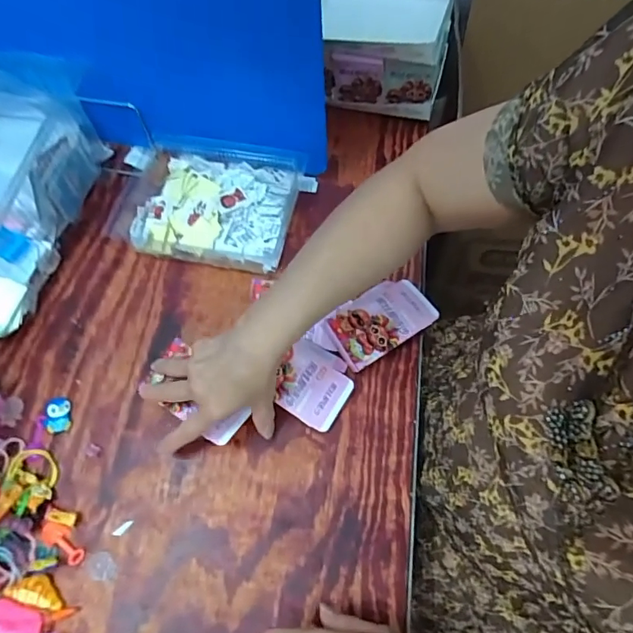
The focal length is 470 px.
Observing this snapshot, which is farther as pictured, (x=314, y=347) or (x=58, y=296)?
(x=58, y=296)

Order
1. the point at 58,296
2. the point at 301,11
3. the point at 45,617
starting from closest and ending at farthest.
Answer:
the point at 45,617, the point at 301,11, the point at 58,296

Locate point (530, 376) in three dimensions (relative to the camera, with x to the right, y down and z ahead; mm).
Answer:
(124, 35, 263)

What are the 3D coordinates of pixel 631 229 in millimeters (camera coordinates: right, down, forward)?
(152, -42, 218)

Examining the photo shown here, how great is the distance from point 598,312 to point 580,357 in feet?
0.08

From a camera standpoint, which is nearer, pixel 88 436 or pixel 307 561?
pixel 307 561

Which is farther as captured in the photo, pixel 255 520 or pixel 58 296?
pixel 58 296

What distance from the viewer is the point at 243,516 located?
1.546ft

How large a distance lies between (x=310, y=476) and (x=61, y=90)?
569 mm

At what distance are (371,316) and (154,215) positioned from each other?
0.32m

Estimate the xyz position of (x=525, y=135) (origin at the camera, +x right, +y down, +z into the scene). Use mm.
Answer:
(126, -108, 277)

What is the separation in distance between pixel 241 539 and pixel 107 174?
0.52 metres

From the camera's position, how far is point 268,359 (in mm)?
418

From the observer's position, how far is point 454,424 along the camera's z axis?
0.43 m

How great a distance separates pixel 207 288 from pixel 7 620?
376 millimetres

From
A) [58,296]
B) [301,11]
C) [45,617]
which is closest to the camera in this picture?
[45,617]

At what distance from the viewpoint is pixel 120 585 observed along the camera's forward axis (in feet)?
1.49

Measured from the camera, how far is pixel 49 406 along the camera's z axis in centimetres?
52.8

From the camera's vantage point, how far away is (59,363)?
55.8 centimetres

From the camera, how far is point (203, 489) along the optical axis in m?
0.48

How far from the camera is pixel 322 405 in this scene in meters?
0.50

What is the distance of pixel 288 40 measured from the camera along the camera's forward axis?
1.841 feet

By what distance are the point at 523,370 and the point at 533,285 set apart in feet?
0.16
